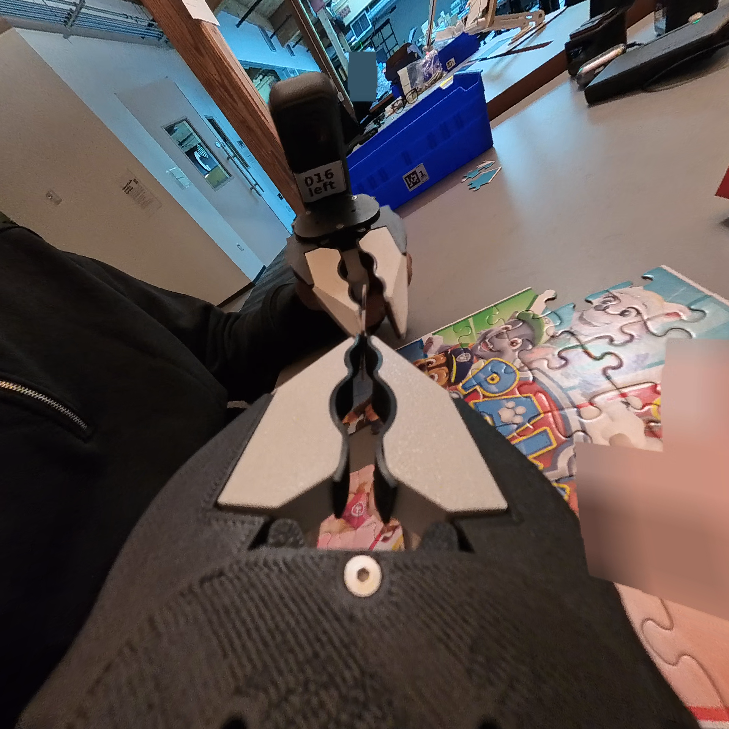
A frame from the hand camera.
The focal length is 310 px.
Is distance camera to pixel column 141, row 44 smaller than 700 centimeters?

yep

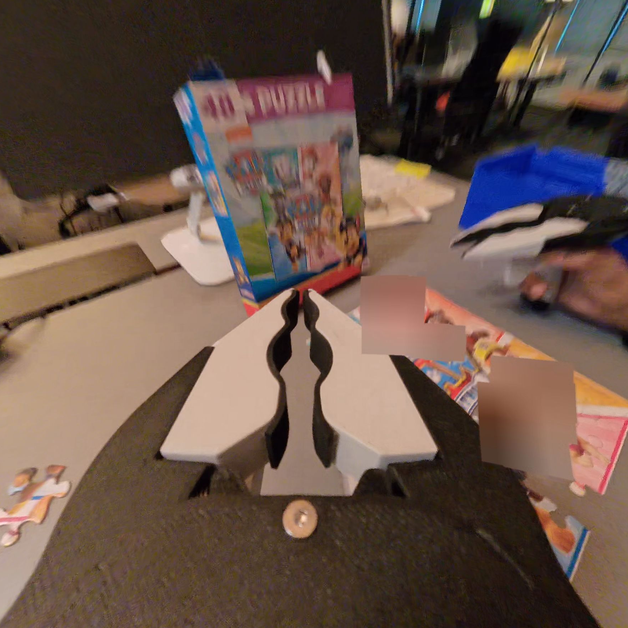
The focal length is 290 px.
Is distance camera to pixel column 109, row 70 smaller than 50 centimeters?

yep

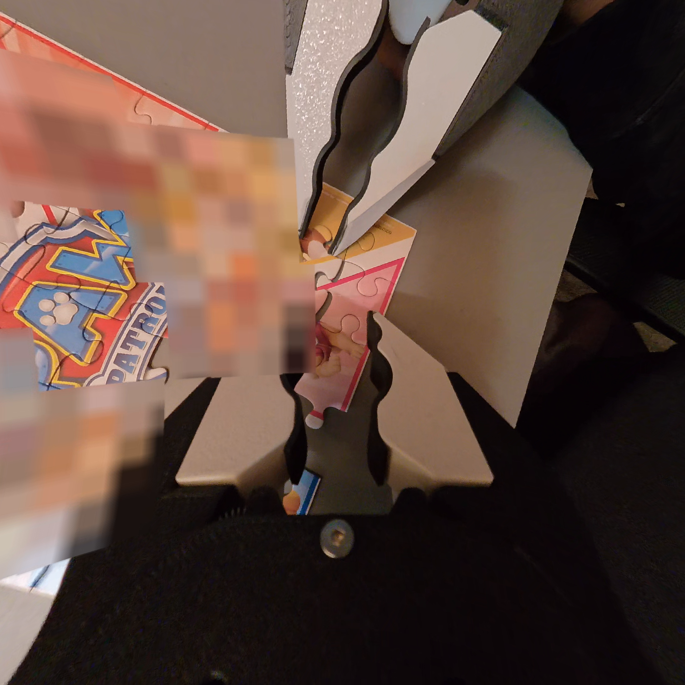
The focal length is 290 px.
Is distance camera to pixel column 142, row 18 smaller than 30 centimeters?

yep

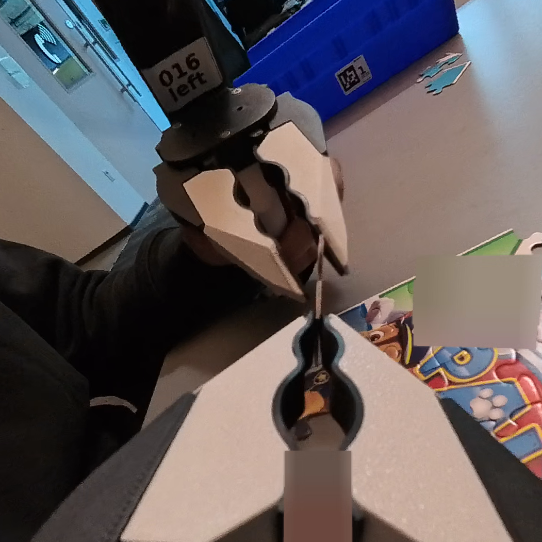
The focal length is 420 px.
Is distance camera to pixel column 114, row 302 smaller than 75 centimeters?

yep

